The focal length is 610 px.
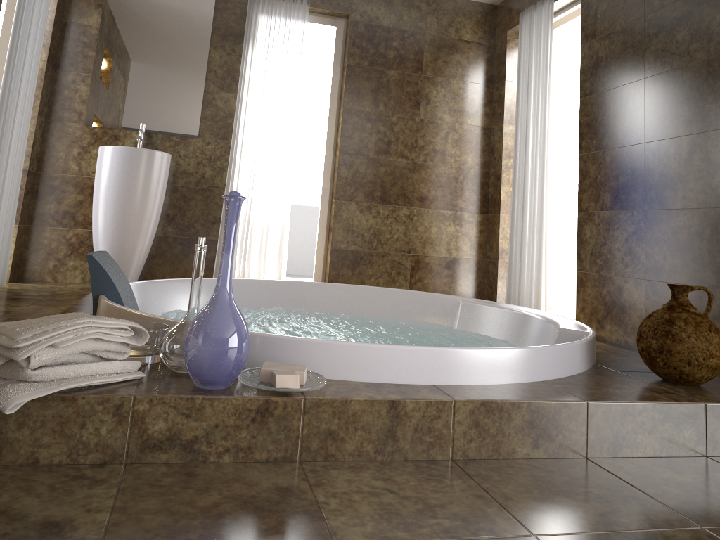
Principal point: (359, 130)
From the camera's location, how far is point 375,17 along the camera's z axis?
4.90 metres

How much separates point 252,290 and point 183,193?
5.16ft

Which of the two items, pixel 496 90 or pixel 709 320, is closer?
pixel 709 320

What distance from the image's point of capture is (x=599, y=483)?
1.24 metres

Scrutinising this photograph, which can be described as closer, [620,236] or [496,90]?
[620,236]

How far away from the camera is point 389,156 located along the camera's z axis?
4.75 metres

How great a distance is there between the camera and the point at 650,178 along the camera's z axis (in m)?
3.18

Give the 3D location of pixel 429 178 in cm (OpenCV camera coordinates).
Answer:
(55, 38, 481)

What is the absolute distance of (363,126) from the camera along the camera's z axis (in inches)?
187

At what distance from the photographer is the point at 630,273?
3.24 m

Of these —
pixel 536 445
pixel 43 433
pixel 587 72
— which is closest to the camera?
pixel 43 433

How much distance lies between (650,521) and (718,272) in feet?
6.37

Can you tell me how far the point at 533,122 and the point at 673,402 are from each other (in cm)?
295

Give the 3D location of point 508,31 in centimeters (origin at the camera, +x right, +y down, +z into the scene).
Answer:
(121, -80, 496)

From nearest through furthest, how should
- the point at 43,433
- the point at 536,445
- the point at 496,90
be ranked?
the point at 43,433 < the point at 536,445 < the point at 496,90

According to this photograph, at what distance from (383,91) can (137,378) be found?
12.1ft

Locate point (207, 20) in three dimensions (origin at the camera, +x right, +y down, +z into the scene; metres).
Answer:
(-1.14, -0.82, 4.53)

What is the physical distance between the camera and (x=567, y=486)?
1.21 m

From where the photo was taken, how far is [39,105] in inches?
157

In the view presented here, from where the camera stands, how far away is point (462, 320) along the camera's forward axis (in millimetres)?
2786

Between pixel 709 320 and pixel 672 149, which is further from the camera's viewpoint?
pixel 672 149

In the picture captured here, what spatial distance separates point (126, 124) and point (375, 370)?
3.36 m

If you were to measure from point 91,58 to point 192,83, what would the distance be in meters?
0.71
